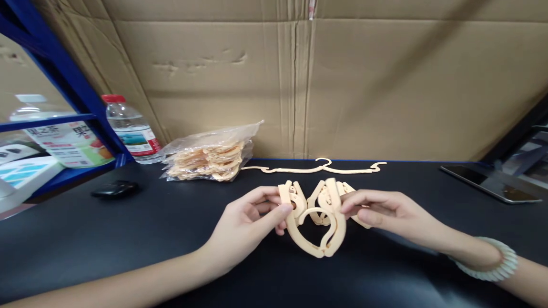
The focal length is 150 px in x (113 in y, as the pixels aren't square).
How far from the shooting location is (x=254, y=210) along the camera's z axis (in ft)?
0.723

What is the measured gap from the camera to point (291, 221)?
19.7 centimetres

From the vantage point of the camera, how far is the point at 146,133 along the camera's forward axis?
0.439 meters

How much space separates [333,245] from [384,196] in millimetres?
108

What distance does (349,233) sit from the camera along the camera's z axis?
22.9cm

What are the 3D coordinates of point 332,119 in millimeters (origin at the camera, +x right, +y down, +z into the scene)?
(156, -124, 384)

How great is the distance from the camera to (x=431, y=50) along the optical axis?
27.3cm

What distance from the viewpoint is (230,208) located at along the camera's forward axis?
19.3 centimetres

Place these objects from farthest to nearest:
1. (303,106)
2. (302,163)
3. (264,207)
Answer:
(302,163) → (303,106) → (264,207)

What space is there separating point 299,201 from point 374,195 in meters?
0.096

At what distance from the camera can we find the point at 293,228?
0.196 metres

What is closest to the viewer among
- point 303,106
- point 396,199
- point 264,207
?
point 396,199

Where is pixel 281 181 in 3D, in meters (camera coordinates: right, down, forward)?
(0.021, 0.093, 0.398)

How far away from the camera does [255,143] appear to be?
1.611 feet

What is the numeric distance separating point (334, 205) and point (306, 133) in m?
0.289

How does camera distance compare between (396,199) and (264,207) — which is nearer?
(396,199)

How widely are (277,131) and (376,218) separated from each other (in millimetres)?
364

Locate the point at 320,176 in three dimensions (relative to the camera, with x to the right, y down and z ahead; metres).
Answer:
(0.131, 0.083, 0.405)

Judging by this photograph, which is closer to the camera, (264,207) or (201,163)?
(264,207)

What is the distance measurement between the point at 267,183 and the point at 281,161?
13.4cm

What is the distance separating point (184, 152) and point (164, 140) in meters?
0.211

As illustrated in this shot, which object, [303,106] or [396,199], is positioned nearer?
[396,199]

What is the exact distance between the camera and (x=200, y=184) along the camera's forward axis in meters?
0.394
